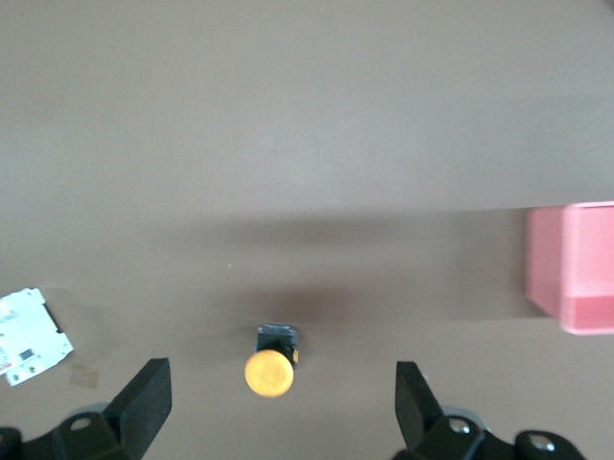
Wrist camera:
What's the range from the camera to pixel column 175, row 273? A rough figure will do. Don't use digits.
three hundred eighty-five millimetres
How far does the camera sit from pixel column 384, row 301? A rough figure will do. Don't use digits.
three hundred eighty-four millimetres
What is the distance between the camera and pixel column 34, row 67? A rough figure will do. Don't use digits.
three hundred sixty-eight millimetres
